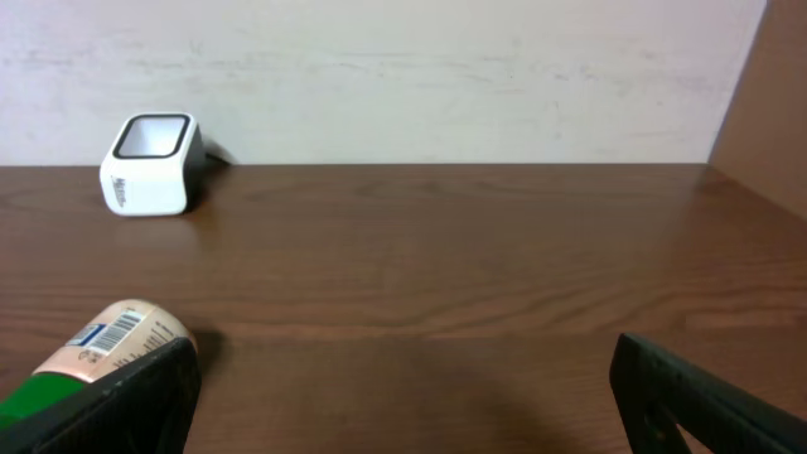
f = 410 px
Query: How far in front of the end effector tip, along its axis, is the barcode near (x=114, y=334)?
Result: 10.7 cm forward.
Query: I need to line up with the barcode near (x=114, y=334). How far sideways?
Result: I'd say 16.0 cm to the left.
